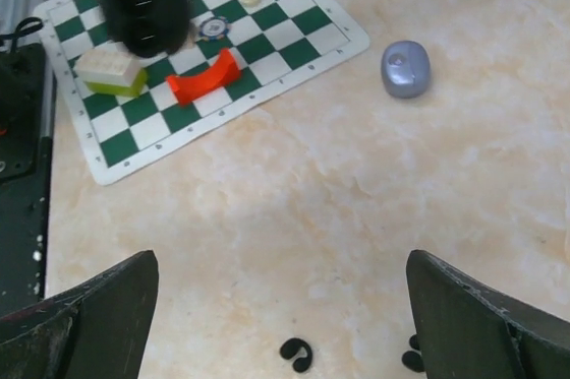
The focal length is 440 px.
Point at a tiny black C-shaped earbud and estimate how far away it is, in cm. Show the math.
Location: (295, 344)
Edge pixels: (286, 341), (309, 366)
Size in pixels = sqrt((309 - 286)^2 + (366 - 341)^2) = 34 px
Actual size: about 2.6 cm
Distance = focal length * actual size / size in pixels = 440 * 2.6 / 34 = 33.6 cm
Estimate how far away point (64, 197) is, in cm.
45.1
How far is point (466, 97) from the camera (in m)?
0.440
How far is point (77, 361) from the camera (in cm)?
9.1
